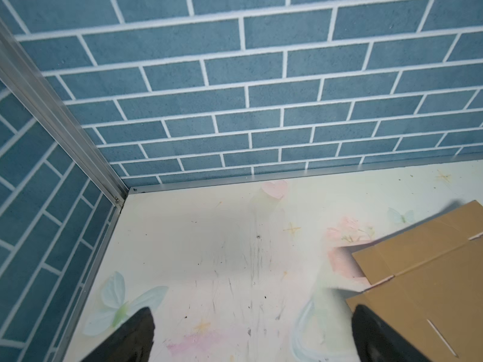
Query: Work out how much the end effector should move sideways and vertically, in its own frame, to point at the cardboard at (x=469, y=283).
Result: 31.7 centimeters right, then 14.5 centimeters down
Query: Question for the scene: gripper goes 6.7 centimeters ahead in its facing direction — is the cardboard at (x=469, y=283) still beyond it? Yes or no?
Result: yes
